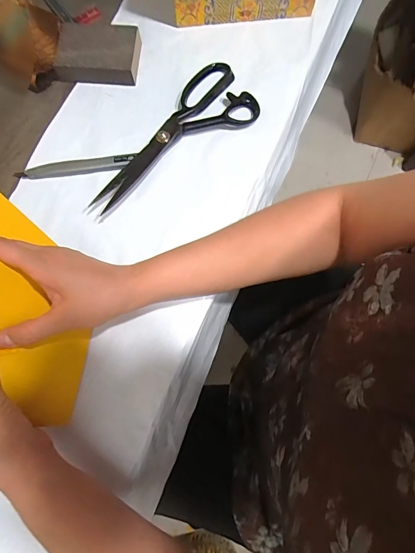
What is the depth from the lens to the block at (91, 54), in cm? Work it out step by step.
Edges: (56, 54), (140, 54)
Real span parallel to the image plane ≈ 10.6 cm
Span in pixels = 140 − 56 = 84 px
Focal length ≈ 350 px
Distance = focal length × real span / span in pixels = 350 × 10.6 / 84 = 44.2 cm
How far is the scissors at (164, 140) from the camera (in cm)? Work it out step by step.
Edges: (88, 207), (257, 101)
Real span parallel to the image plane ≈ 24.0 cm
Span in pixels = √((257 − 88)² + (207 − 101)²) = 199 px
Distance = focal length × real span / span in pixels = 350 × 24.0 / 199 = 42.2 cm
